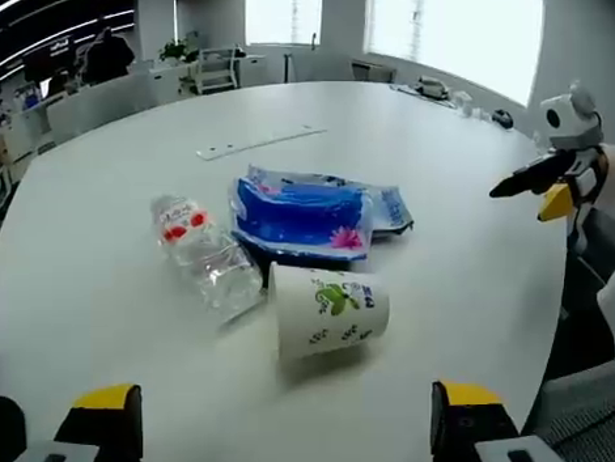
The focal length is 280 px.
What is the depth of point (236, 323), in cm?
23.1
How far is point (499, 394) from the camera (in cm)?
17.6
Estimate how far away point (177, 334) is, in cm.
22.0
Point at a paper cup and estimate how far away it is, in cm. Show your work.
Location: (329, 310)
Edge pixels: (329, 271), (329, 350)
Span in the image = 350 - 271 = 79 px
Real span ≈ 5.5 cm
Distance from the camera = focal length · real span / span in the image = 280 · 5.5 / 79 = 19.5 cm
